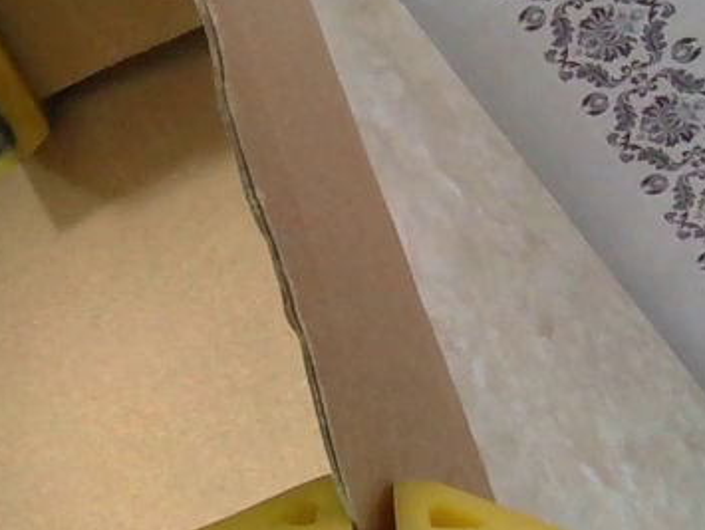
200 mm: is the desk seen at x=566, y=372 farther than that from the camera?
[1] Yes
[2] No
1
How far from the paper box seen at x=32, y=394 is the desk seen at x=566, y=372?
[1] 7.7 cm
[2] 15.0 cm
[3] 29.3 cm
3
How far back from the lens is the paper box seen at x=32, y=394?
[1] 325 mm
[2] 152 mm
2
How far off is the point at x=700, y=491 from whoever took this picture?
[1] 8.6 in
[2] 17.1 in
2
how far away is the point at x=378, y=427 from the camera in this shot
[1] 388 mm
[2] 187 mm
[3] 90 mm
3
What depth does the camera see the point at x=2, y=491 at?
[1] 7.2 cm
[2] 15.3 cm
2
